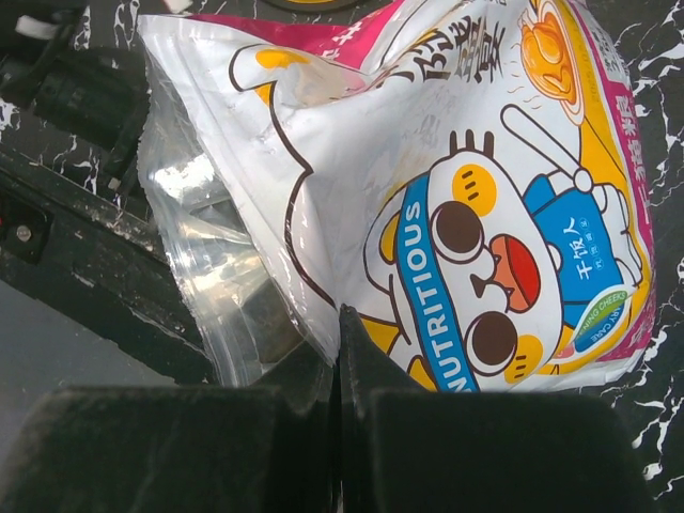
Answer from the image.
### How far does the point at 392,81 lie from the point of view of this shot, in centimetres? Answer in JSON.
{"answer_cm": 13.2}

### Which sits in front relative to the camera, the point at 301,227 or the point at 89,65? Answer in JSON.
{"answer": "point at 301,227"}

### What's the range from the camera to the point at 258,111, in centimetres? Answer in JSON.
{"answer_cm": 11.3}

### What's the range from the camera to the point at 118,244, in centimetres? Answer in JSON.
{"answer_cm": 46.8}

### Tell me the distance from the camera to the point at 230,128. Answer in centimetres. Answer in JSON.
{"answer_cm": 11.0}

### The point at 333,165 is how far from the camera, in centimetres? Answer in JSON.
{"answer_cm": 11.8}

